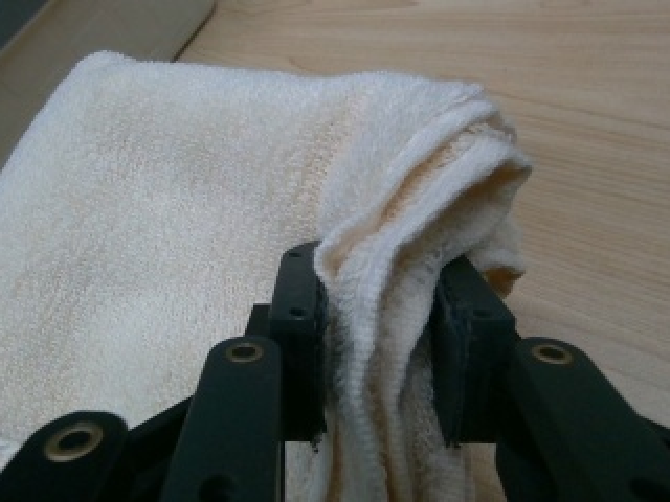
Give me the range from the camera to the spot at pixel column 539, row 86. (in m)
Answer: 0.191 metres
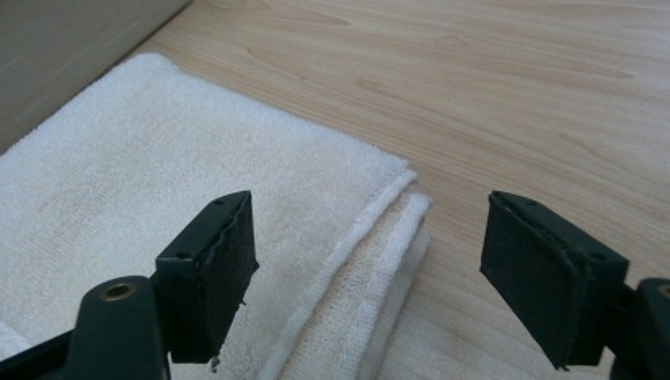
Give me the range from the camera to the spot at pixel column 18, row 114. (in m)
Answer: 0.219 metres
